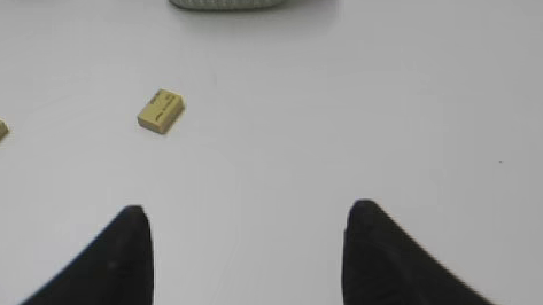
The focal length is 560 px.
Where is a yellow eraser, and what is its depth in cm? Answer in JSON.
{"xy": [165, 107], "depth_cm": 41.8}
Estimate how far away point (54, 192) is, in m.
0.388
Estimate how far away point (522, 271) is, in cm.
34.6
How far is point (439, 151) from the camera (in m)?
0.401
